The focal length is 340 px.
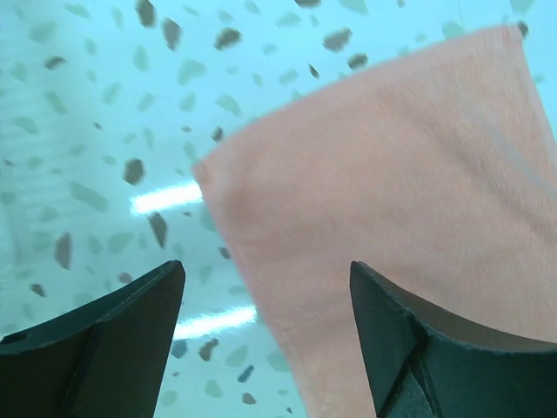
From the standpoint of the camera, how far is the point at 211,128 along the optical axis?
0.793ft

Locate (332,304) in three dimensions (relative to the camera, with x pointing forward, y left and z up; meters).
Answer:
(0.249, -0.036, -0.068)

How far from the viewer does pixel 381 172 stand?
242mm

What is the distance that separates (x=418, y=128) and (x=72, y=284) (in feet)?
0.911

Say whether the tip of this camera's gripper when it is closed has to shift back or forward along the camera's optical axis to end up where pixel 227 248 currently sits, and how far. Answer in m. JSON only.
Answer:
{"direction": "forward", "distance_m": 0.099}

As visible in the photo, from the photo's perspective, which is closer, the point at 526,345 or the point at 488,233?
the point at 526,345

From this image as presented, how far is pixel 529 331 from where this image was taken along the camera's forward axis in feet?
0.815

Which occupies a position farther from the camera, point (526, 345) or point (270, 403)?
point (270, 403)

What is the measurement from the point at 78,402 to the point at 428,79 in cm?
25.8

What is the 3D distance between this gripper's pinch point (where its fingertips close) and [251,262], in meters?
0.102

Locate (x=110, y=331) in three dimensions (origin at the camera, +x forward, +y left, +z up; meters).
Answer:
(0.084, 0.043, -0.030)

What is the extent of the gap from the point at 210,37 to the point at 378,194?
16.3 cm

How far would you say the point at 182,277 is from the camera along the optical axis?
14.7 cm

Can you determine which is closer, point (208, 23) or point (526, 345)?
point (526, 345)

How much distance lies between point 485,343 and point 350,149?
0.192 metres

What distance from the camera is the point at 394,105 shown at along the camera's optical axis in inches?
9.39

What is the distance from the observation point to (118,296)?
0.100 metres

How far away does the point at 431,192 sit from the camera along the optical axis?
242 mm

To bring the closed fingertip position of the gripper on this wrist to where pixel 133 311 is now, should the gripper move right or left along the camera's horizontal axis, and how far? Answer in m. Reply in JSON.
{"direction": "left", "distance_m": 0.035}

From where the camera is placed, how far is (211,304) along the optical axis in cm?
25.1

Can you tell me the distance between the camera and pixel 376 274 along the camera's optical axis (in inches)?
4.83

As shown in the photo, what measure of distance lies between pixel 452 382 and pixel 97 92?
0.270 m

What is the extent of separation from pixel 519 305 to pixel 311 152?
190mm

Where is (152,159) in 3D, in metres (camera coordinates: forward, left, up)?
(0.244, 0.095, 0.038)

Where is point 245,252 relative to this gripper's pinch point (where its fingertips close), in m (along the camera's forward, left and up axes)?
(0.099, 0.020, -0.006)
